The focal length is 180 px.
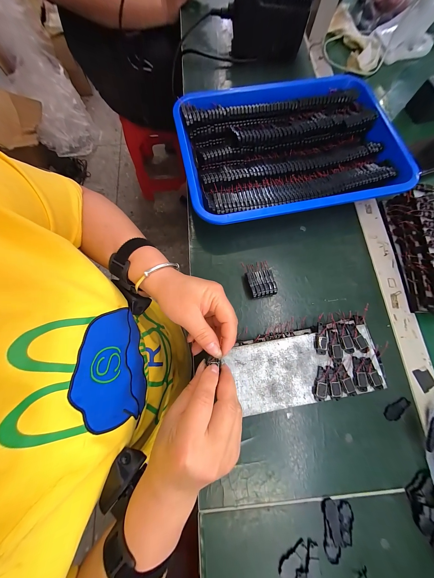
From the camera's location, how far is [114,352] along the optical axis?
0.211 m

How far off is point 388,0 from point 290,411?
2.948 ft

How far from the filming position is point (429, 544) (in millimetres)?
210

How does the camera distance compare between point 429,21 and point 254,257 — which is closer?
point 254,257

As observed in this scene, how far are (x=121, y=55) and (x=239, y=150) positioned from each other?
2.275 ft

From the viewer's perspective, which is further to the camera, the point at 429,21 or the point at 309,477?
the point at 429,21

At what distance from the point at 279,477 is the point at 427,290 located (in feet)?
1.057

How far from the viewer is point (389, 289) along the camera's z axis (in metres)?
0.290

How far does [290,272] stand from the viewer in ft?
0.955

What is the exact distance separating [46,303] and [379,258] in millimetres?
444

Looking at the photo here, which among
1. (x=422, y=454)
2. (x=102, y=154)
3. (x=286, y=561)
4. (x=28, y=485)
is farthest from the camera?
(x=102, y=154)

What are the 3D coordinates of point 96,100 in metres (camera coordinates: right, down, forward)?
(-1.107, -1.731, 1.698)

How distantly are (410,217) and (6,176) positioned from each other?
53.0cm

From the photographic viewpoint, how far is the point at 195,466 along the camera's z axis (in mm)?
141

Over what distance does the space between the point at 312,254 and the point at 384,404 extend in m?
0.230

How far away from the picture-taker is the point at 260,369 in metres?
0.231

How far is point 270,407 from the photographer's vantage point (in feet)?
0.724

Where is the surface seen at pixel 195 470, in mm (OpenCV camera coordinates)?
(-17, 139, 141)

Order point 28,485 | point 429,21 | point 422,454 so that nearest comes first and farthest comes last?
point 28,485 < point 422,454 < point 429,21

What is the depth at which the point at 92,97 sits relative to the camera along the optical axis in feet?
5.403

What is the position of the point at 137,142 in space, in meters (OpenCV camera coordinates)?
(-0.404, -0.744, 0.937)

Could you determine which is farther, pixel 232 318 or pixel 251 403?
pixel 251 403

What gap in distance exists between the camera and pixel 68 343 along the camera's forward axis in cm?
17.9
